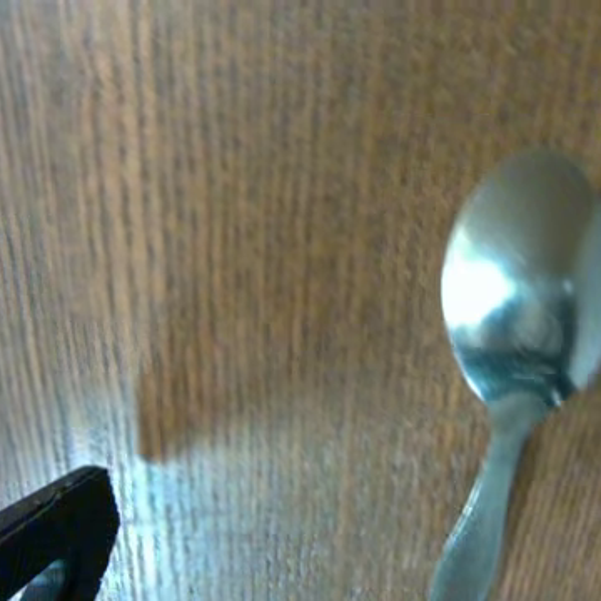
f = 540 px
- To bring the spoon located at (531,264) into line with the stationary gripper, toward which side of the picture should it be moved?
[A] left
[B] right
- A
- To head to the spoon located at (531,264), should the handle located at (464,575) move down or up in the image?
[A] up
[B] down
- A
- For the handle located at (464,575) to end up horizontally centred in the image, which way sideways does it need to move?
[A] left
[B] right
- A
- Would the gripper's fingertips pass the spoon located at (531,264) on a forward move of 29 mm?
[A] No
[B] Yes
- B
